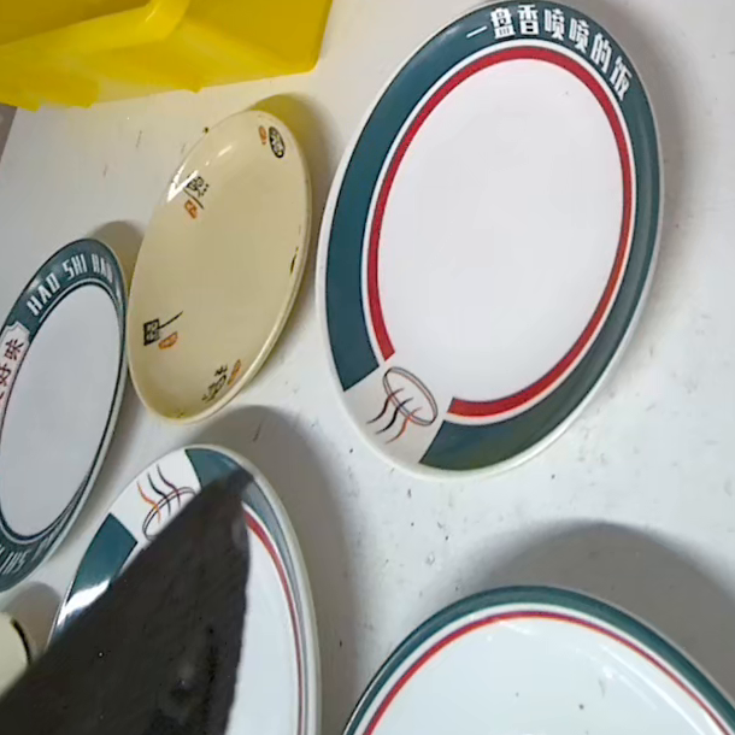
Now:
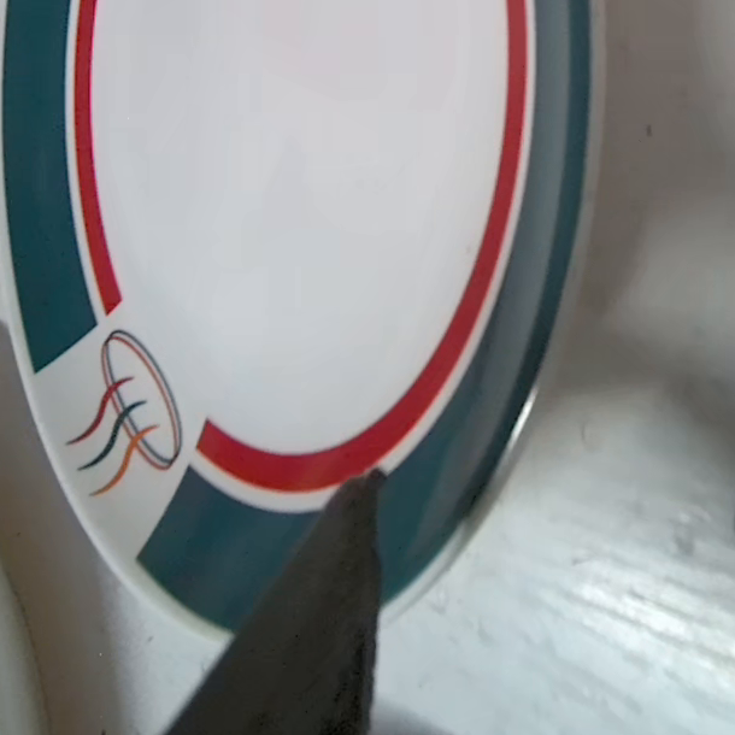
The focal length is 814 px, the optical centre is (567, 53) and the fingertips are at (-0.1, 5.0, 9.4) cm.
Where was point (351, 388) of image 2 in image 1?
[533, 362]
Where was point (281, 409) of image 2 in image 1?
[494, 380]
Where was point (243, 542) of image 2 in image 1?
[480, 439]
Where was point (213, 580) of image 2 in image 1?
[467, 457]
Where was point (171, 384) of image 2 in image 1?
[428, 386]
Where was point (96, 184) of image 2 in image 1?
[379, 298]
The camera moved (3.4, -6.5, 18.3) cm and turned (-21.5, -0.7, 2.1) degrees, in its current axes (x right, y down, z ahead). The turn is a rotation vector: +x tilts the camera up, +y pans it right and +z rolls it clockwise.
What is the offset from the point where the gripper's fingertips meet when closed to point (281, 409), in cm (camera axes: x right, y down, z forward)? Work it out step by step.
Same point in image 1: (494, 380)
Lens distortion: small
With the camera's turn undone = (494, 380) rotated by (21.5, 0.7, -2.1) degrees = (515, 60)
Disparity in y = 60 - 409 = -349 px
Pixels from centre = 60 - 53 = 7 px
Depth = (focal length × move down - pixels from centre × move ahead) / disparity = (814 × (-6.5) - 7 × 18.3) / (-349) = (-5291 - 128.1) / (-349) = -5419.1 / (-349) = 15.5 cm
Right of the camera ≈ -5.5 cm
Down from the camera ≈ 6.4 cm
From the fingertips = (right, down, depth) - fingertips = (-5.5, 6.4, 15.5) - (-0.1, 5.0, 9.4) = (-5.4, 1.4, 6.1) cm
If I closed now, would that point be between the fingertips? no
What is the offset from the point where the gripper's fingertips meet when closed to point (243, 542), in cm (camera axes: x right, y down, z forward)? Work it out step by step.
Same point in image 1: (480, 439)
Lens distortion: small
With the camera's turn undone = (480, 439) rotated by (21.5, 0.7, -2.1) degrees = (505, 110)
Disparity in y = 110 - 542 = -432 px
Pixels from centre = 110 - 53 = 57 px
Depth = (focal length × move down - pixels from centre × move ahead) / disparity = (814 × (-6.5) - 57 × 18.3) / (-432) = (-5291 - 1043.1) / (-432) = -6334.1 / (-432) = 14.7 cm
Right of the camera ≈ -5.9 cm
Down from the camera ≈ 8.3 cm
From the fingertips = (right, down, depth) - fingertips = (-5.9, 8.3, 14.7) - (-0.1, 5.0, 9.4) = (-5.8, 3.3, 5.3) cm
If I closed now, would that point be between the fingertips? no
